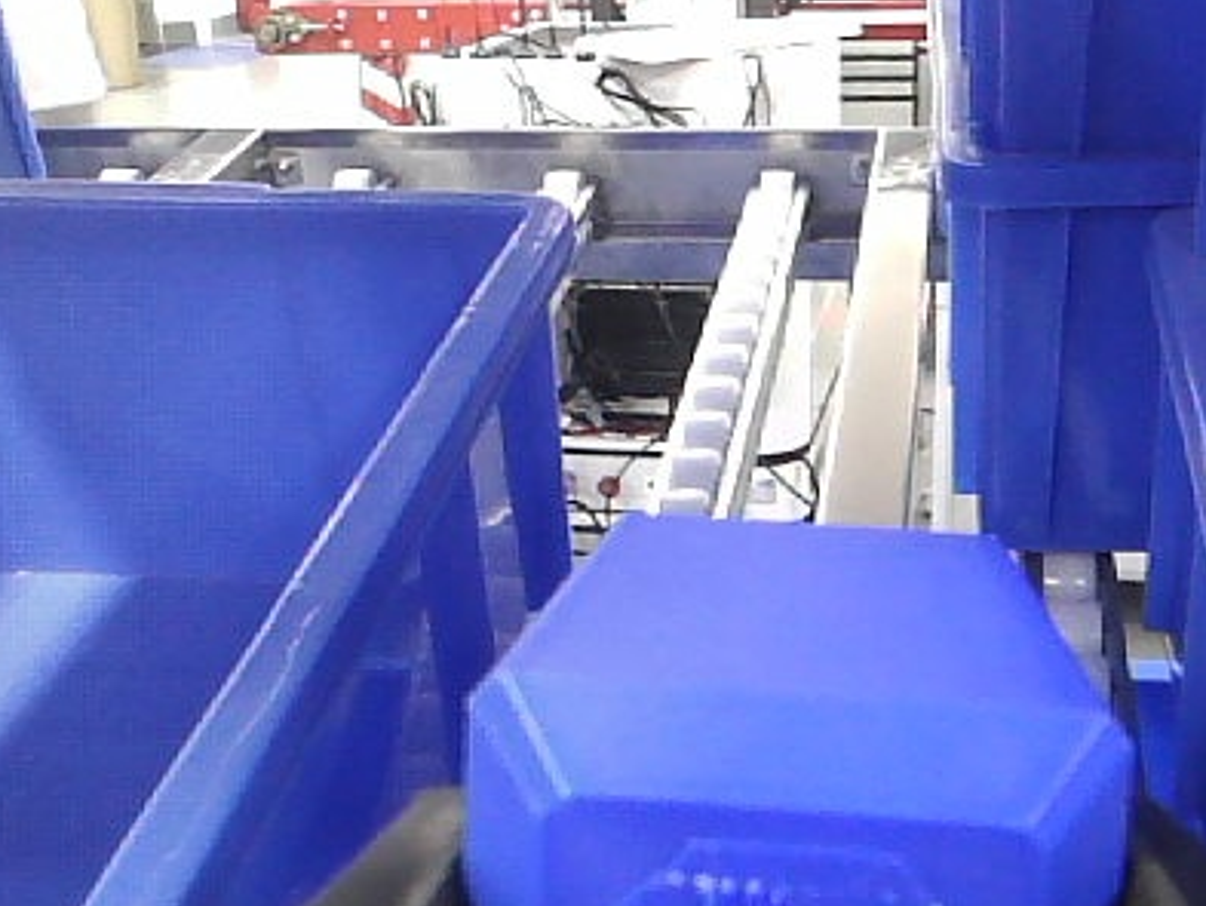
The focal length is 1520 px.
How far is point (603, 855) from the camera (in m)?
0.09
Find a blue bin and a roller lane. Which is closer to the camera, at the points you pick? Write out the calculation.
Blue bin: pixel (151, 603), depth ≈ 62.8 cm
Roller lane: pixel (734, 360), depth ≈ 81.0 cm
Compare the depths: 62.8 < 81.0
Answer: blue bin
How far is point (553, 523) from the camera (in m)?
0.57
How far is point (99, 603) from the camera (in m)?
0.63
